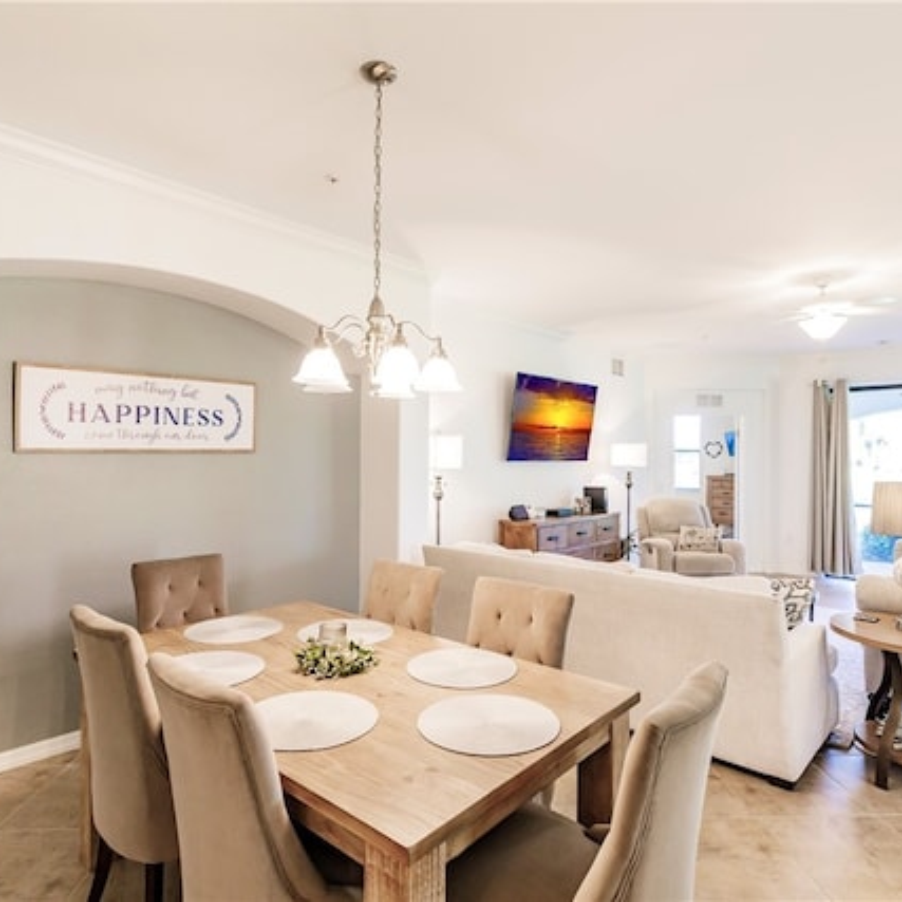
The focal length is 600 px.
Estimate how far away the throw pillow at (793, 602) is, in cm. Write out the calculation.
Edges: (792, 575), (792, 629)
Real size: about 26.4 cm
Size in pixels = 629 - 575 = 54 px
Depth = focal length * real size / size in pixels = 600 * 26.4 / 54 = 293.3 cm
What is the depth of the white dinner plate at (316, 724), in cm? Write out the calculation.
Edges: (262, 725), (378, 711)
Real size: about 31.8 cm
Size in pixels = sqrt((378 - 262)^2 + (725 - 711)^2) = 117 px
Depth = focal length * real size / size in pixels = 600 * 31.8 / 117 = 163.1 cm
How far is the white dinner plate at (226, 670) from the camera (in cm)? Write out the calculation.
Edges: (177, 657), (264, 663)
Real size: about 29.6 cm
Size in pixels = sqrt((264 - 177)^2 + (663 - 657)^2) = 87 px
Depth = focal length * real size / size in pixels = 600 * 29.6 / 87 = 204.1 cm
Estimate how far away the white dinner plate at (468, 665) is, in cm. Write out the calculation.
Edges: (406, 667), (518, 667)
Real size: about 37.5 cm
Size in pixels = 518 - 406 = 112 px
Depth = focal length * real size / size in pixels = 600 * 37.5 / 112 = 200.9 cm
